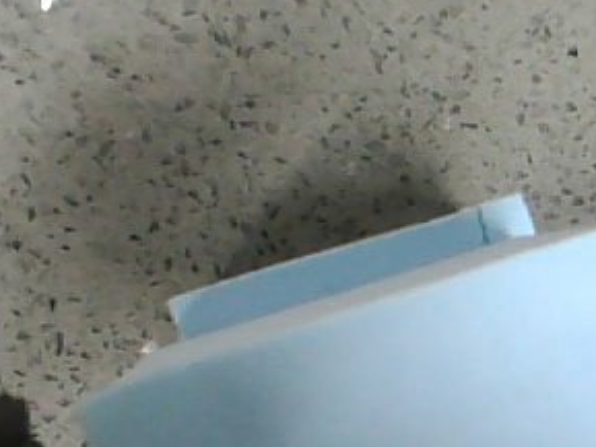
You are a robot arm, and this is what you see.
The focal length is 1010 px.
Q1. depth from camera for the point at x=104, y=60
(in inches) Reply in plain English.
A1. The camera is 8.9 inches from the point at x=104, y=60.

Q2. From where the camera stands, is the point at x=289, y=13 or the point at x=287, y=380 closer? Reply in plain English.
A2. Going with the point at x=287, y=380.

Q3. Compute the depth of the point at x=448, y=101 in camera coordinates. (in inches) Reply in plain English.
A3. It's roughly 8.8 inches from the lens.

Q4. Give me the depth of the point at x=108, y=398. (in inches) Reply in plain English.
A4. 4.1 inches, roughly.

